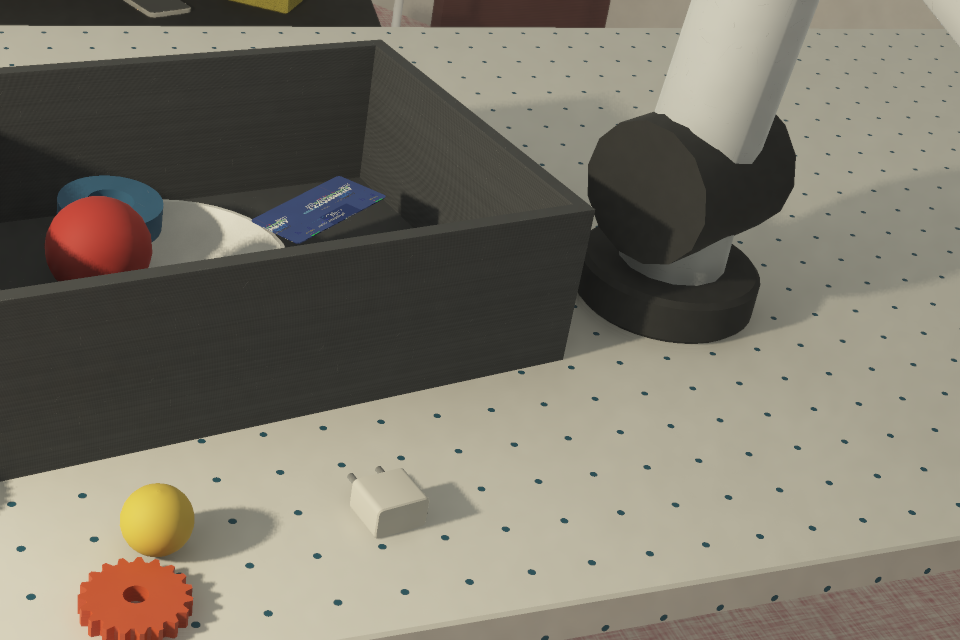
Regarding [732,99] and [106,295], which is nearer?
[106,295]

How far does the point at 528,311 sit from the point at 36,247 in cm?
35.9

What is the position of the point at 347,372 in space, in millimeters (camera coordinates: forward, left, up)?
(943, 84, -33)

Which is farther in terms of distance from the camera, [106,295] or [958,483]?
[958,483]

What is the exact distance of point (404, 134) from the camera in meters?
1.163

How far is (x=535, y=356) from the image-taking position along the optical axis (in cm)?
103.0

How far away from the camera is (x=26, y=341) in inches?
31.66

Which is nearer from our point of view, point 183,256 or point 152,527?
point 152,527

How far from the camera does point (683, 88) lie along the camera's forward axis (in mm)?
1026

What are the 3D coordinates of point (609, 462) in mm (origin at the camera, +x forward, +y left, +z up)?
(950, -83, -91)

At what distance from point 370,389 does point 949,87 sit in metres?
0.974

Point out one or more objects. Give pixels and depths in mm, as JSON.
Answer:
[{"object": "gear", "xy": [128, 586], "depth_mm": 771}, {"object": "card", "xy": [318, 209], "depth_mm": 1077}]

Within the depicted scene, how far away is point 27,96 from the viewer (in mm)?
1045

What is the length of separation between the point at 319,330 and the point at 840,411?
0.381 m

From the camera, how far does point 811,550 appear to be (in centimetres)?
90.3

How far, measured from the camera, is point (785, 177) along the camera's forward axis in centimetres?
109.0

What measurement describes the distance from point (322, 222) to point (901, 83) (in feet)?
2.798

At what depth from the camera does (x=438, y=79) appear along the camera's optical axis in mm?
1456
